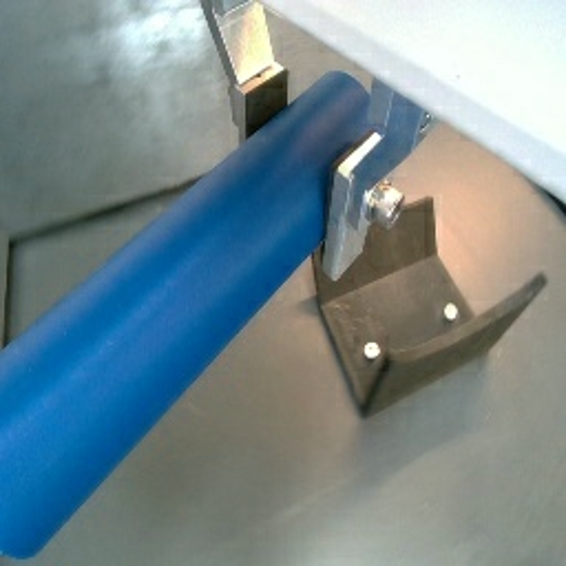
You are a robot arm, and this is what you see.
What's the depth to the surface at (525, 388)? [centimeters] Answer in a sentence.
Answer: The camera sees the surface at (525, 388) at a depth of 27.1 cm.
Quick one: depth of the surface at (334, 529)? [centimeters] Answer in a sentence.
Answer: The z-distance from the camera to the surface at (334, 529) is 22.6 cm.
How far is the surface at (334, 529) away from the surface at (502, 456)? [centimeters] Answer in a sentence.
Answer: The distance from the surface at (334, 529) to the surface at (502, 456) is 13.0 cm.
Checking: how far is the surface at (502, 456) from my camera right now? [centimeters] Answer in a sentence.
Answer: The depth of the surface at (502, 456) is 24.8 cm.
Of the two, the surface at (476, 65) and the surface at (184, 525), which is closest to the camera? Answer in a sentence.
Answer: The surface at (476, 65) and the surface at (184, 525) differ in depth, and the closer of them is the surface at (476, 65).
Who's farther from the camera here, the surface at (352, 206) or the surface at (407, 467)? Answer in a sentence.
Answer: Given the surface at (352, 206) and the surface at (407, 467), the farther one from the lens is the surface at (407, 467).
